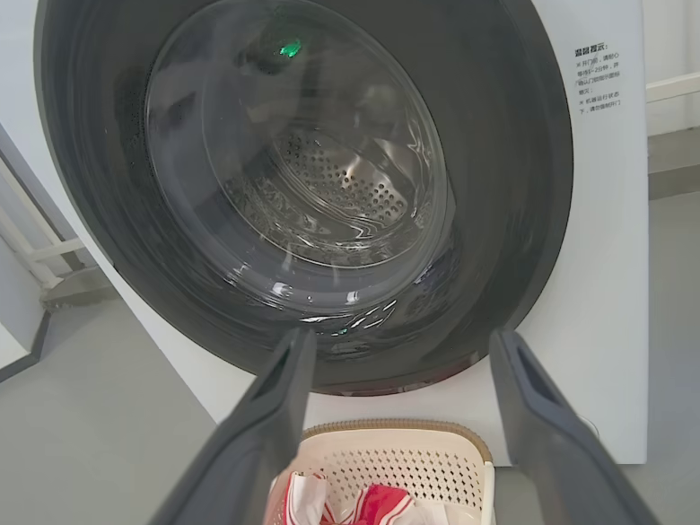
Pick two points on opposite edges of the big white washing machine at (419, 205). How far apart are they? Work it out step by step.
Physical span ≈ 57.3 cm
Edge pixels: (58, 205), (646, 205)
Apparent span = 646 - 58 = 588 px
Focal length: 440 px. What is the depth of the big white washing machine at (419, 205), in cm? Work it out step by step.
Distance from the camera = focal length × physical span / apparent span = 440 × 57.3 / 588 = 42.9 cm
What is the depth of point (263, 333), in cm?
46.9
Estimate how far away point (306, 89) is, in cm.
39.0
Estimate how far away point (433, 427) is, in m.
0.520
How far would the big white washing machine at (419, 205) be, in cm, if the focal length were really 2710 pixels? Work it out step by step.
Distance from the camera = focal length × physical span / apparent span = 2710 × 57.3 / 588 = 264.1 cm
